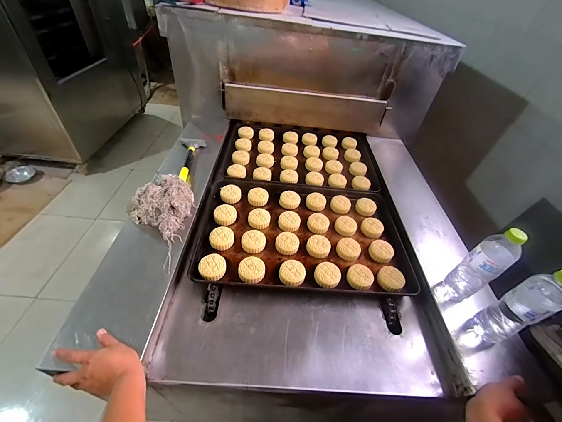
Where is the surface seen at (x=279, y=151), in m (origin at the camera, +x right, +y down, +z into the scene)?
(-0.008, -0.254, 1.075)

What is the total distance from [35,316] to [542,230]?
2.40 meters

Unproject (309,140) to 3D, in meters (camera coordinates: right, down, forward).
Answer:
(0.129, -0.317, 1.132)

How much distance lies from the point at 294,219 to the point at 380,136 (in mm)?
677

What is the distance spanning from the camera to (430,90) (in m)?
1.04

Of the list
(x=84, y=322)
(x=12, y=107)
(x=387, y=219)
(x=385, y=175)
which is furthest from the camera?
(x=12, y=107)

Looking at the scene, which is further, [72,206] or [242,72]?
[72,206]

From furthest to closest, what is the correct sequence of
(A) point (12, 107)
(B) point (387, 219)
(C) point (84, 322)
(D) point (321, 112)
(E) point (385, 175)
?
(A) point (12, 107)
(D) point (321, 112)
(E) point (385, 175)
(B) point (387, 219)
(C) point (84, 322)

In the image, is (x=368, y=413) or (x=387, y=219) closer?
(x=387, y=219)

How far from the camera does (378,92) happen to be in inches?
41.79

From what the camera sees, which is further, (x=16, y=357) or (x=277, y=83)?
(x=16, y=357)

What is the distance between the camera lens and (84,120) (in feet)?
6.63

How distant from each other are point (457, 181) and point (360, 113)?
0.91 m

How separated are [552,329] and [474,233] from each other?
3.583 feet

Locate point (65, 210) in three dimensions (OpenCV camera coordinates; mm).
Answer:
(-1559, -2, 1828)

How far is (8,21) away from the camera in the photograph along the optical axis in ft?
4.49

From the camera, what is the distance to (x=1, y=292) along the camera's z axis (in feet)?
4.43

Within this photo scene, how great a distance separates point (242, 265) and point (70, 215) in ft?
6.01

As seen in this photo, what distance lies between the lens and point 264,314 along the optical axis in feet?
2.02

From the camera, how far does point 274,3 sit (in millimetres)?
916

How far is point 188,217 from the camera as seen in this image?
0.73m

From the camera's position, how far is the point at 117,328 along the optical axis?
1.680 ft

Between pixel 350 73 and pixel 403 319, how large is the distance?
91.7cm
